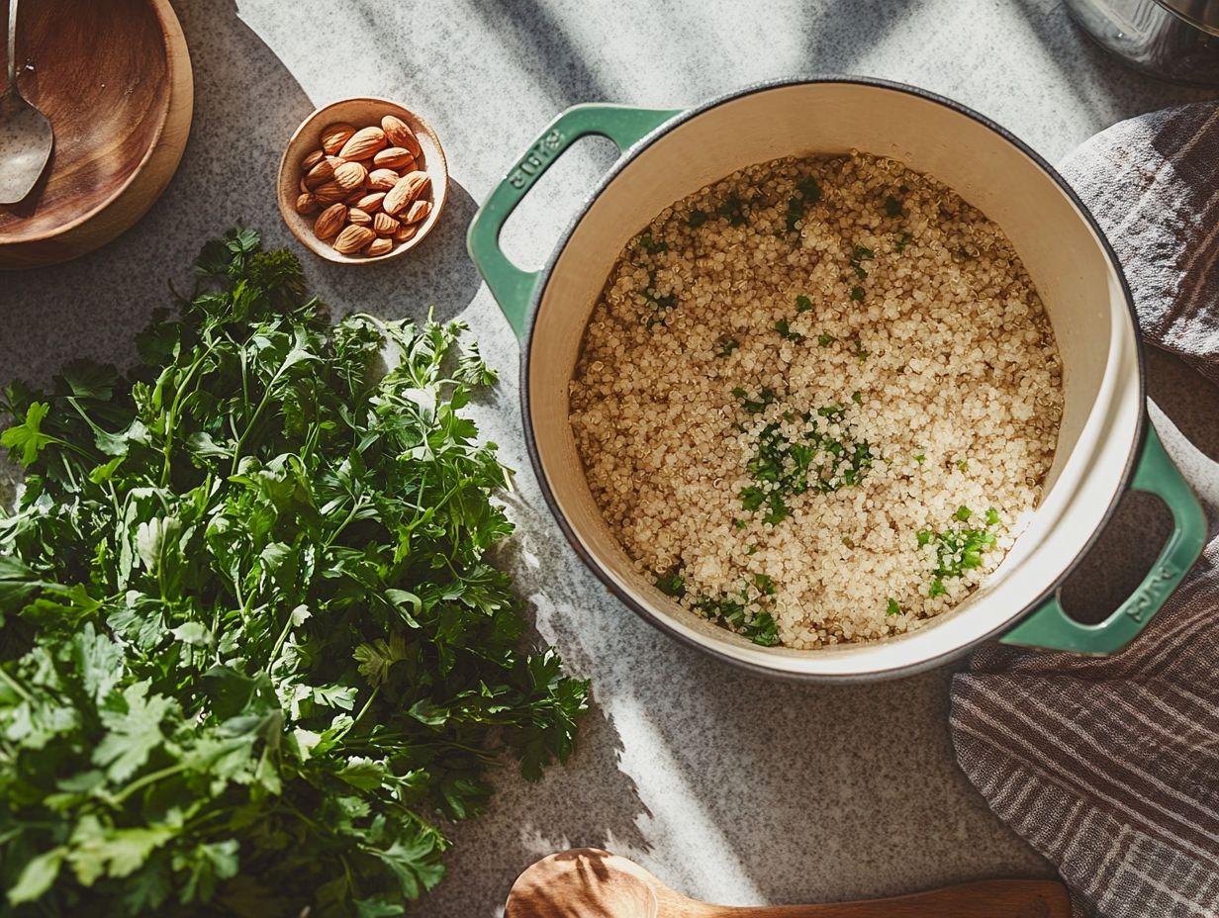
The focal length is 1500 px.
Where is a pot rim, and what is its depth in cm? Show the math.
Location: (656, 615)
Opposite edges: (524, 347), (1144, 420)
Apparent size = √((1144 − 524)² + (420 − 347)²) = 624 px
True size ≈ 25.0 cm
Distance from the camera = focal length × true size / apparent size = 1500 × 25.0 / 624 = 60.1 cm
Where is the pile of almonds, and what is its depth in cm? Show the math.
Location: (366, 187)
Opposite edges: (335, 250), (400, 119)
Apparent size = √((400 − 335)² + (250 − 119)²) = 146 px
True size ≈ 6.9 cm
Distance from the camera = focal length × true size / apparent size = 1500 × 6.9 / 146 = 70.9 cm
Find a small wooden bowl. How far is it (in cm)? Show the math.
Location: (357, 120)
Opposite edges: (279, 199), (439, 141)
Apparent size = √((439 − 279)² + (199 − 141)²) = 170 px
True size ≈ 8.0 cm
Distance from the camera = focal length × true size / apparent size = 1500 × 8.0 / 170 = 70.6 cm
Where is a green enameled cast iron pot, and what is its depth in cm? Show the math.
Location: (992, 188)
Opposite edges: (516, 163), (1199, 541)
Apparent size = √((1199 − 516)² + (541 − 163)²) = 781 px
True size ≈ 33.1 cm
Distance from the camera = focal length × true size / apparent size = 1500 × 33.1 / 781 = 63.6 cm
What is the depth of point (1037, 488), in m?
0.674
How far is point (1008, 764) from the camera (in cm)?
69.2
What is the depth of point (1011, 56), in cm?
71.6
